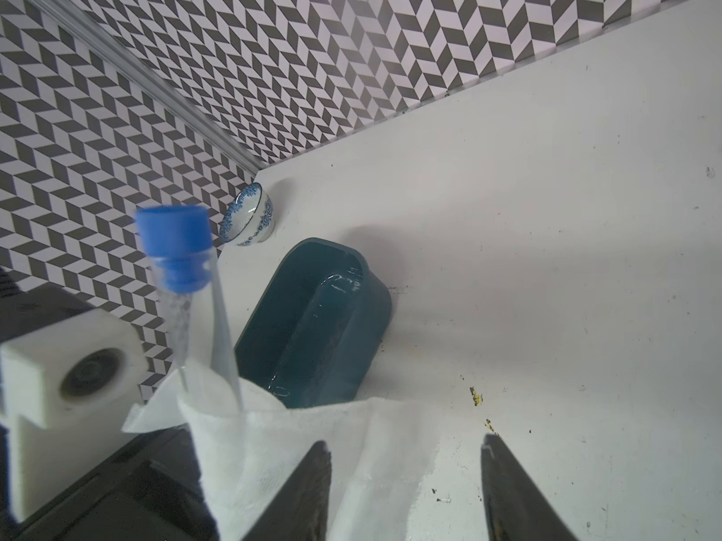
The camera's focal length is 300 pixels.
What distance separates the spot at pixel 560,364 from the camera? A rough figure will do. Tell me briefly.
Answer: 216 millimeters.
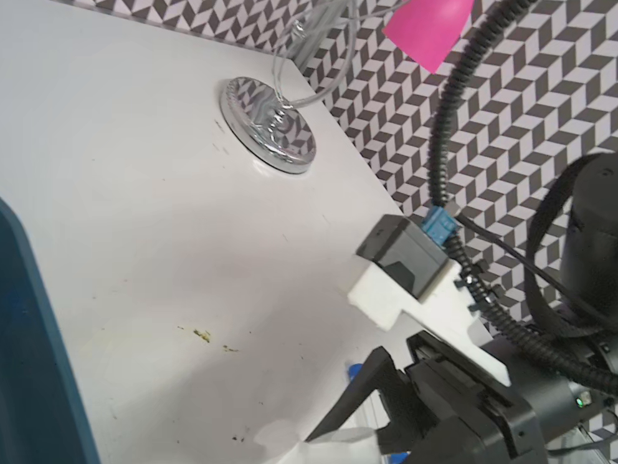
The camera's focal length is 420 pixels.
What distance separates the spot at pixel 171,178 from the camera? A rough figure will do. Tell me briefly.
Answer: 414 millimeters.
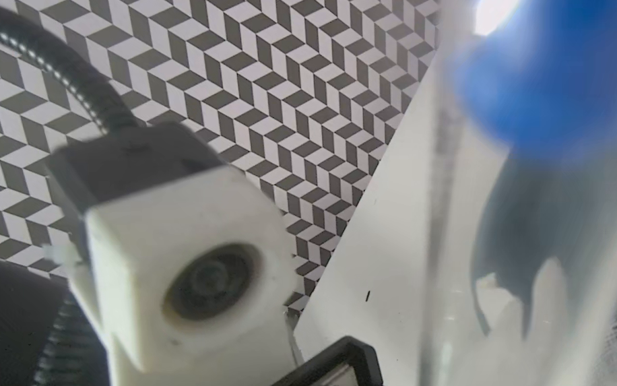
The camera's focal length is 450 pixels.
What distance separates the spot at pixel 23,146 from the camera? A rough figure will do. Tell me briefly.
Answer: 561 millimeters.
